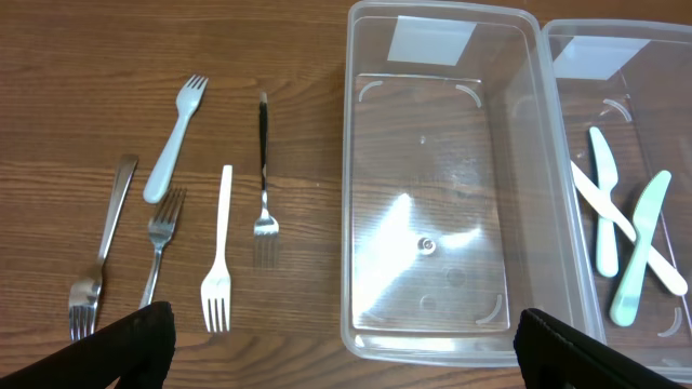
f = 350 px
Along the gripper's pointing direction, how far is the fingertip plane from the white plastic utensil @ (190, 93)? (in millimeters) ~335 millimeters
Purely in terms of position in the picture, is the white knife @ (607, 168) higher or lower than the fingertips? higher
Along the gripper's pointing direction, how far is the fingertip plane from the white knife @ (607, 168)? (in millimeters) ~297 millimeters
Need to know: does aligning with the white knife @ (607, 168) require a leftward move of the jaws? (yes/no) no
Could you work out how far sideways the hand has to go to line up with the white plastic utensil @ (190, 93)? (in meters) left by 0.177 meters
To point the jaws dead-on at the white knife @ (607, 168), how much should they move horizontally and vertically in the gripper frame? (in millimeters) right by 293 millimeters and down by 73 millimeters
